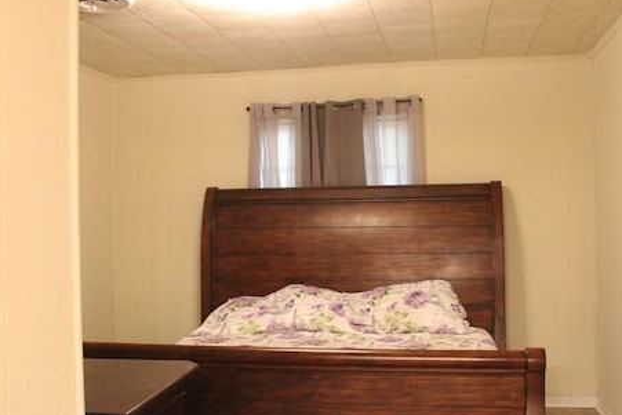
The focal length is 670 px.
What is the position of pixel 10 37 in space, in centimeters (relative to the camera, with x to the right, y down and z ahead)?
(-46, -26, 104)

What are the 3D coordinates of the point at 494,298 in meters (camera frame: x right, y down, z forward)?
(1.12, 0.55, 4.08)

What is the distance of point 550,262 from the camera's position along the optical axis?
14.2 feet

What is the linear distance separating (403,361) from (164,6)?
193 cm

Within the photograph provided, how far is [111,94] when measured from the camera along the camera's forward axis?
4817 mm

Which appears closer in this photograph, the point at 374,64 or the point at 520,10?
the point at 520,10

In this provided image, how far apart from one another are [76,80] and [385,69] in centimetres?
354

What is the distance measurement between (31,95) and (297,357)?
188 cm

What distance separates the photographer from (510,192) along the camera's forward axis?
4369 millimetres

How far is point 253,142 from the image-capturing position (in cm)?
460

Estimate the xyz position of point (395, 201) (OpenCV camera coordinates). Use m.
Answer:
(0.53, -0.03, 4.23)

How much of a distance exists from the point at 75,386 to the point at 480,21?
296 centimetres

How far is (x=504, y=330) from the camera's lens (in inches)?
159

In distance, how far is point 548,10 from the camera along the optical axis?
130 inches

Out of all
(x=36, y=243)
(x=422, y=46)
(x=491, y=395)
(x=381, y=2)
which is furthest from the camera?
(x=422, y=46)

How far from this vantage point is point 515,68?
4.36 metres

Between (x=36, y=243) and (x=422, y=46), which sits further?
(x=422, y=46)

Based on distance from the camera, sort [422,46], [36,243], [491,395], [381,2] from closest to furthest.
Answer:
[36,243]
[491,395]
[381,2]
[422,46]

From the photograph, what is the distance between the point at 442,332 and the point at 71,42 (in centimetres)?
287

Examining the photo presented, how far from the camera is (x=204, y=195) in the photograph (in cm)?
470

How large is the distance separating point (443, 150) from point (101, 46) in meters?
2.23

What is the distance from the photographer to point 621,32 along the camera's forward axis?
3.53 m

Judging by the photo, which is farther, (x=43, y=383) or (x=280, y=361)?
(x=280, y=361)
